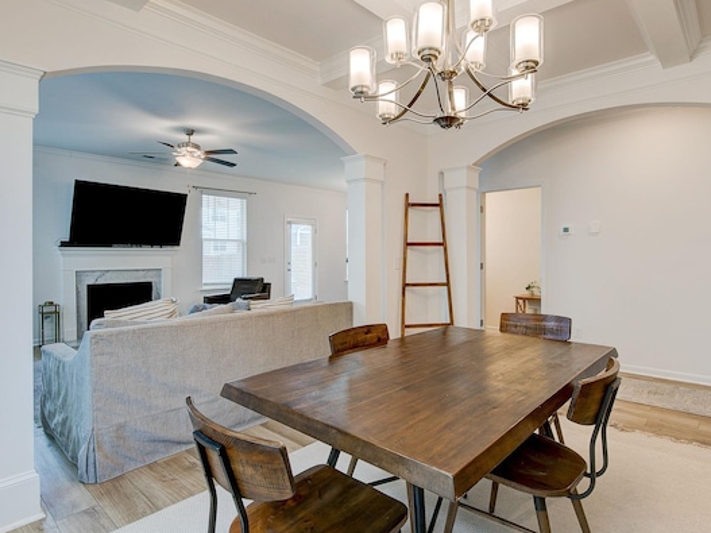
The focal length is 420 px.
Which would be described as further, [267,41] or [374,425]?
[267,41]

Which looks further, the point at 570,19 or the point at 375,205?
the point at 375,205

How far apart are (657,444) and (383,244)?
249 centimetres

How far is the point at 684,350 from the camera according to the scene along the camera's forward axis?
12.9 feet

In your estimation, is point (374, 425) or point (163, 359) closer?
point (374, 425)

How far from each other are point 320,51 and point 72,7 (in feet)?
4.83

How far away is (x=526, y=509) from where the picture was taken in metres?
2.05

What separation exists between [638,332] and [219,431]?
4.48 metres

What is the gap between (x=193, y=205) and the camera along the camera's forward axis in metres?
7.23

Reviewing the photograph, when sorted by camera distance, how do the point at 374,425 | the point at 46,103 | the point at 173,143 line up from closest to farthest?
1. the point at 374,425
2. the point at 46,103
3. the point at 173,143

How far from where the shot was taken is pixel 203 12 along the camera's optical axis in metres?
2.51

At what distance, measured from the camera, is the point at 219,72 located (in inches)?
106

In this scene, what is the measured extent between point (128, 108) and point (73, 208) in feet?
7.69

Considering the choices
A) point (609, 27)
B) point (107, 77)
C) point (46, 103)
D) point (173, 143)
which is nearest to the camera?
point (609, 27)

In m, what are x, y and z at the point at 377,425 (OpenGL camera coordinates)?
(0.06, -0.46, -1.22)

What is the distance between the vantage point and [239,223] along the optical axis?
7838mm

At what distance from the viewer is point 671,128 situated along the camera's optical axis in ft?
12.9

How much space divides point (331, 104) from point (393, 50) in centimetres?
167

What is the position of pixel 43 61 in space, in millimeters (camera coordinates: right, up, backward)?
(-1468, 970, -2034)

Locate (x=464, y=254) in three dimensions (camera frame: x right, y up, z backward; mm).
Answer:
(1089, 122, -4137)

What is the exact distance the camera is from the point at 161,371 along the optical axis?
2651mm

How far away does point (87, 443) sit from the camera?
94.4 inches

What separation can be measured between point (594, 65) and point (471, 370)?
2750 mm
